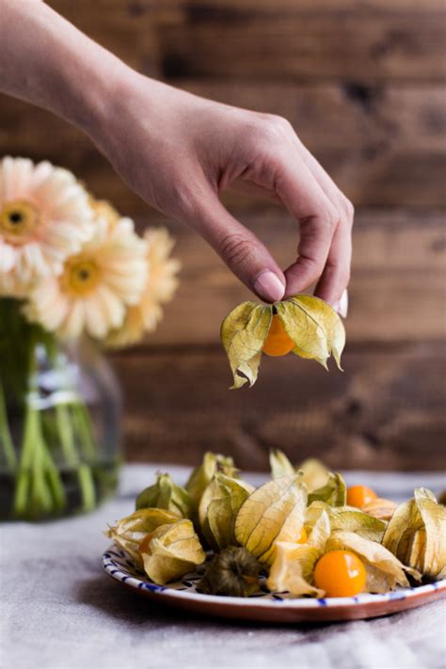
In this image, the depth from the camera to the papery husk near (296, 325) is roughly 595 millimetres.
